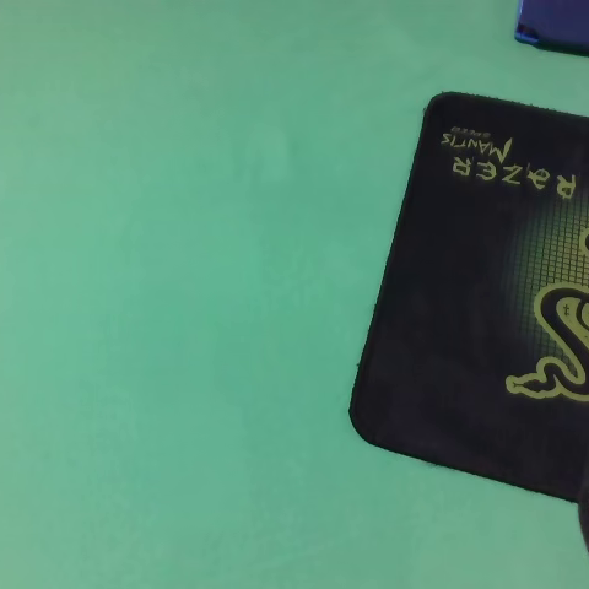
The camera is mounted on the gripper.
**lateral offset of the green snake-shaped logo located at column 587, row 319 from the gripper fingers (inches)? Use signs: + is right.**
7.0

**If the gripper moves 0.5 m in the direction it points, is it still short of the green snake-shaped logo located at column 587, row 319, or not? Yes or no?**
No

